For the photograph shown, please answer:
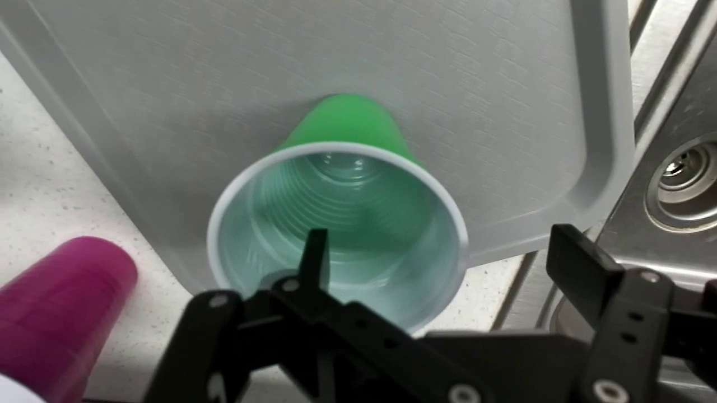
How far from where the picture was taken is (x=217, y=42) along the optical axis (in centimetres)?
22.4

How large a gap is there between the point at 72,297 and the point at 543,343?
264mm

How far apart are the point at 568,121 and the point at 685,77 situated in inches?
2.83

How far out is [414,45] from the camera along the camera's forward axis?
0.734 feet

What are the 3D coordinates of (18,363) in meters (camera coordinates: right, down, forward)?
(-0.164, 0.080, 0.195)

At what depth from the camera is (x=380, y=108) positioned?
0.747 feet

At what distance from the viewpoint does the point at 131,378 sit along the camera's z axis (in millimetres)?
367

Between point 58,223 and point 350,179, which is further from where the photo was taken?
point 58,223

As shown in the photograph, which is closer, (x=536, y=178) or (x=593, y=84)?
(x=593, y=84)

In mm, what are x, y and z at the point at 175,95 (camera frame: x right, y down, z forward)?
(-109, -59, 238)

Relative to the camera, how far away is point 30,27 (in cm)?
21.6

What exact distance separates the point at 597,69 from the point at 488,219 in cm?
11.0

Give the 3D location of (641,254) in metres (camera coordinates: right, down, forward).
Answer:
(0.311, 0.064, 0.456)

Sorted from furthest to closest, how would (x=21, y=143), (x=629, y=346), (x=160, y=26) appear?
(x=21, y=143) > (x=160, y=26) > (x=629, y=346)

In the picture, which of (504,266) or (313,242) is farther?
(504,266)

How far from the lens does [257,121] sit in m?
0.246

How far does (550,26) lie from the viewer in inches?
8.64

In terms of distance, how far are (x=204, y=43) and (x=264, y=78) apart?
0.036m

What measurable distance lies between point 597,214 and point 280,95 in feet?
0.690

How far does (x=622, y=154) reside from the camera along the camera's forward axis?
240 mm

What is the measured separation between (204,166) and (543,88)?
211 millimetres

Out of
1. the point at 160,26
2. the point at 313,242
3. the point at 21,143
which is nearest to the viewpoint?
the point at 313,242

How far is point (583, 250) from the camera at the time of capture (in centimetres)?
13.4
